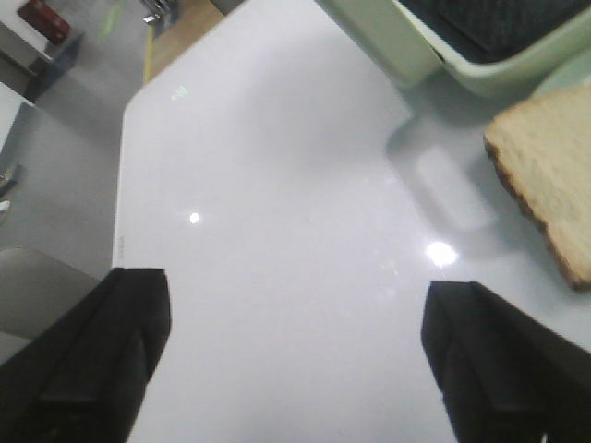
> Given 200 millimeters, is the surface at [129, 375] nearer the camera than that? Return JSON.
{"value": true}
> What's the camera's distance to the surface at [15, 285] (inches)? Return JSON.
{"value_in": 31.3}
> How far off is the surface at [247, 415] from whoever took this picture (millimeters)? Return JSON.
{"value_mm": 352}
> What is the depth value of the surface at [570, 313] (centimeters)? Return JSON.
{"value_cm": 26.0}
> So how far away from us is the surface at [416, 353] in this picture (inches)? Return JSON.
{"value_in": 11.8}
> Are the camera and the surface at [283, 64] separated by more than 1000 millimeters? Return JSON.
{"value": false}
